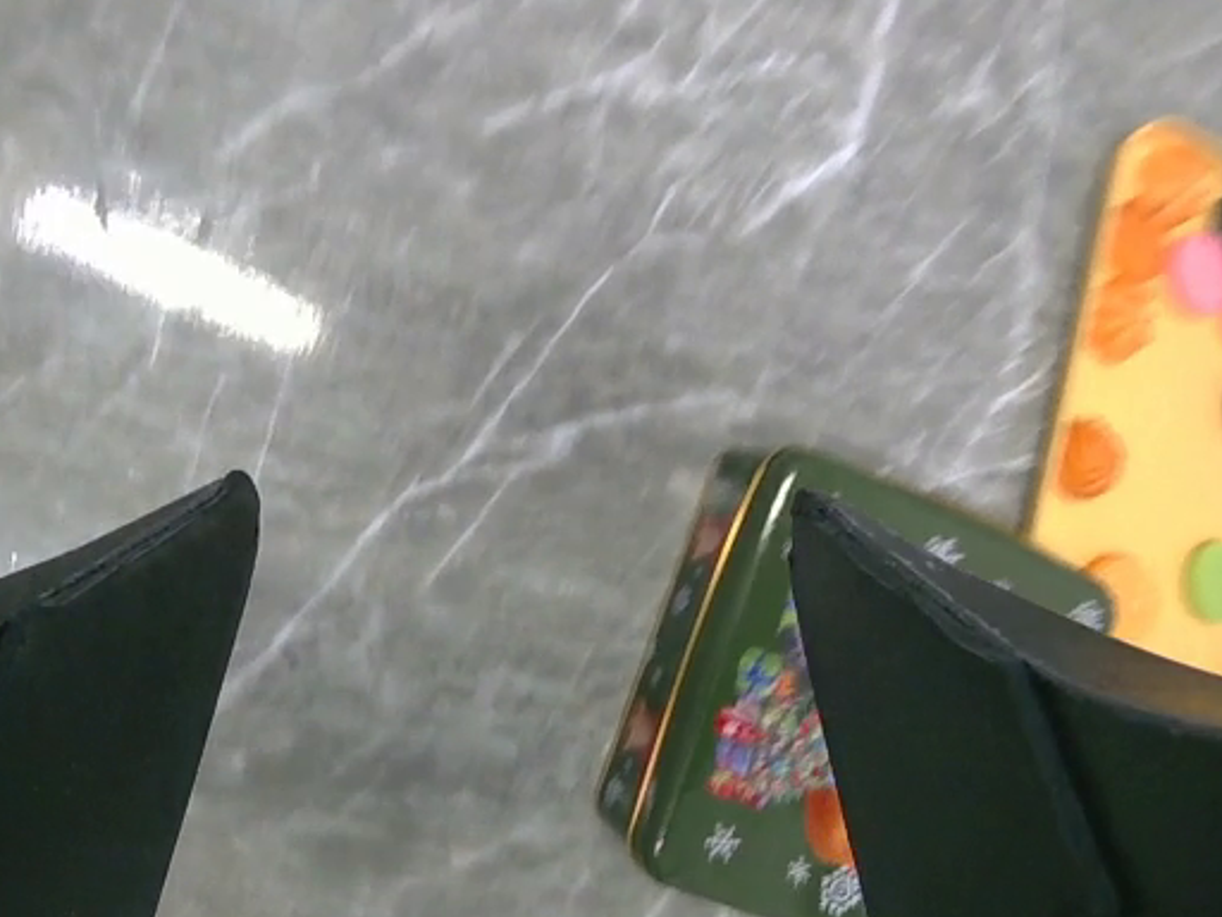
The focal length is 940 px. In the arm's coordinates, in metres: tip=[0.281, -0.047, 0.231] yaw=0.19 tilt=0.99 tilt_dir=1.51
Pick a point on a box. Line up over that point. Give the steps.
Box: at (717, 789)
Where the gripper would land: (342, 477)
Error right in the image ≈ 0.128 m
Error up in the image ≈ -0.110 m
Image right, in the arm's axes = (cos(yaw), sin(yaw)) = (cos(0.19), sin(0.19)) = (0.982, 0.189)
Image up, in the arm's axes = (-sin(yaw), cos(yaw)) = (-0.189, 0.982)
Move = error right * image right + error up * image up = 0.128 * (0.982, 0.189) + (-0.110) * (-0.189, 0.982) = (0.146, -0.084) m
New position = tip + move = (0.281, -0.047) + (0.146, -0.084) = (0.427, -0.131) m
Length of the move = sqrt(0.146^2 + (-0.084)^2) = 0.168 m
Lined up already (within 0.02 m)? 0.168 >= 0.02, so no
